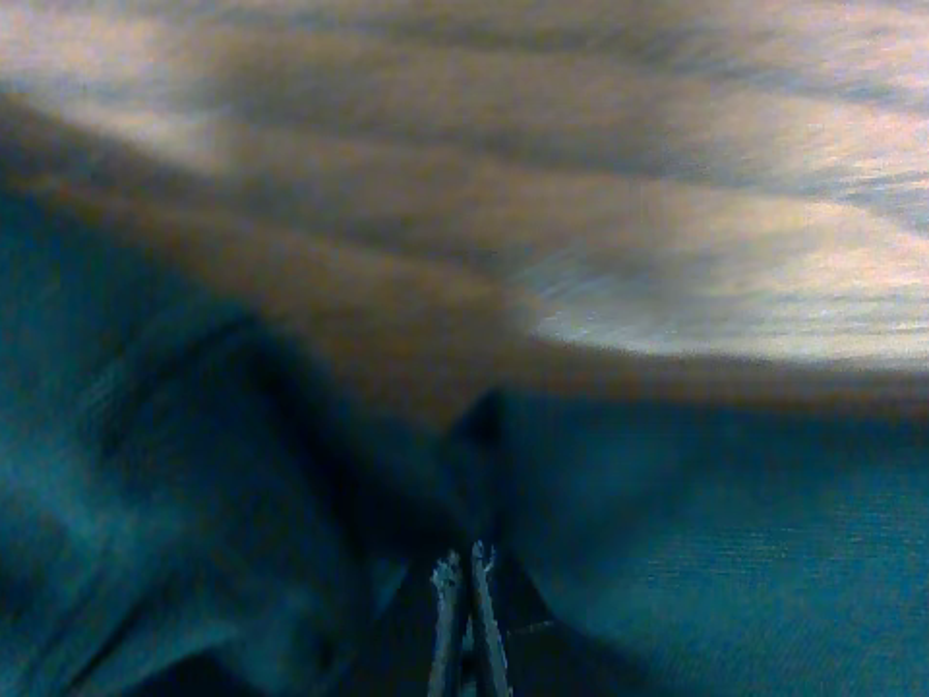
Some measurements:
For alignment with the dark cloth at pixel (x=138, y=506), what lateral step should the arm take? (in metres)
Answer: 0.053 left
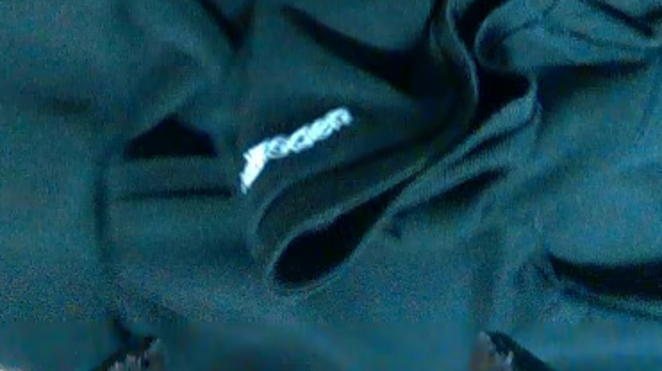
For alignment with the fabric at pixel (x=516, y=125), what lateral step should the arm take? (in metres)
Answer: 0.059 right
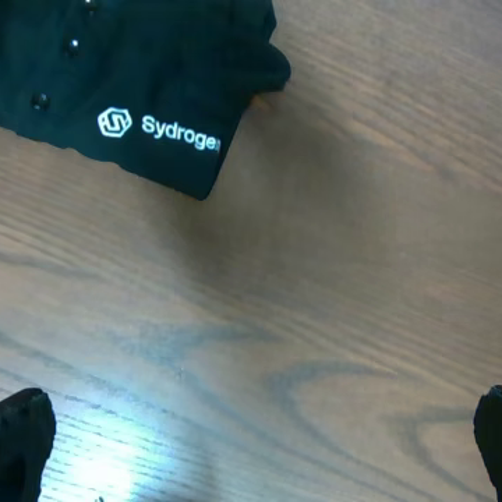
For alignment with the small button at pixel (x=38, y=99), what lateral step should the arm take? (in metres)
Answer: 0.157 left
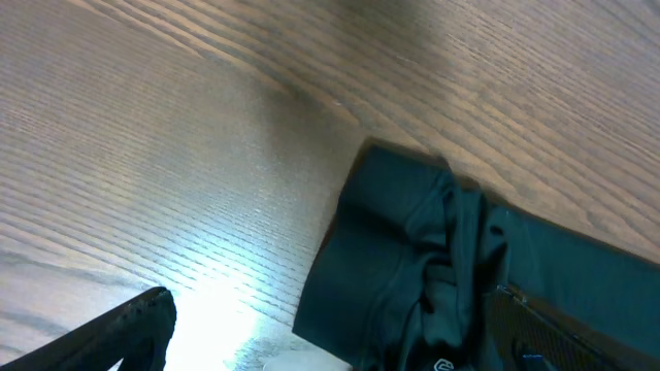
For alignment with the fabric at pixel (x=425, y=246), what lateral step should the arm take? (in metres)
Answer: 0.079 right
